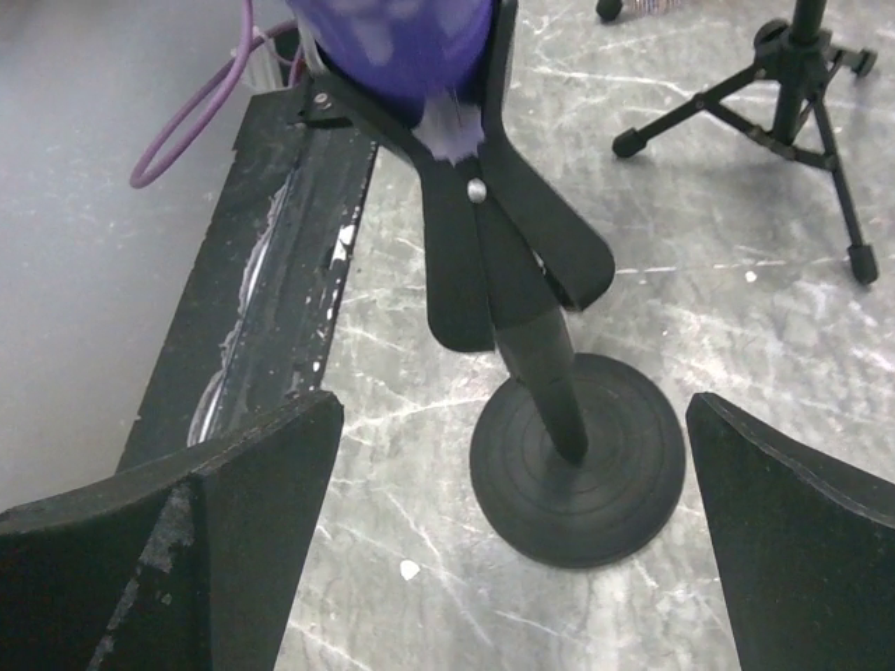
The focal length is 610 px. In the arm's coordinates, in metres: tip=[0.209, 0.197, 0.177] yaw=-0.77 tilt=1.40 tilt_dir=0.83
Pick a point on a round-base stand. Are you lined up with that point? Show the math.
Round-base stand: pixel (576, 516)
Going straight down, the gripper lands at: (509, 409)
Gap right in the image: about -0.001 m
Gap up in the image: about 0.013 m (measured parallel to the ground, though from here the point appears below the landing spot)
Image right, in the arm's axes = (cos(yaw), sin(yaw)) = (cos(-0.77), sin(-0.77)) = (0.718, -0.696)
Image up, in the arm's axes = (-sin(yaw), cos(yaw)) = (0.696, 0.718)
Move = gap right * image right + gap up * image up = -0.001 * (0.718, -0.696) + 0.013 * (0.696, 0.718) = (0.008, 0.010) m
Target = tip + move = (0.209, 0.197) + (0.008, 0.010) = (0.217, 0.207) m
Length of the move = sqrt(0.008^2 + 0.010^2) = 0.013 m
Lined up (within 0.02 m)? 0.013 < 0.02, so yes
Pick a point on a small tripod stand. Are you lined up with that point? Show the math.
Small tripod stand: pixel (799, 62)
Going straight down, the gripper lands at: (509, 409)
Gap right in the image: about 0.129 m
Gap up in the image: about 0.219 m
Image right, in the arm's axes = (cos(yaw), sin(yaw)) = (cos(-0.77), sin(-0.77)) = (0.718, -0.696)
Image up, in the arm's axes = (-sin(yaw), cos(yaw)) = (0.696, 0.718)
Move = gap right * image right + gap up * image up = 0.129 * (0.718, -0.696) + 0.219 * (0.696, 0.718) = (0.245, 0.067) m
Target = tip + move = (0.209, 0.197) + (0.245, 0.067) = (0.454, 0.264) m
Length of the move = sqrt(0.245^2 + 0.067^2) = 0.254 m
Lined up (within 0.02 m)? 0.254 >= 0.02, so no
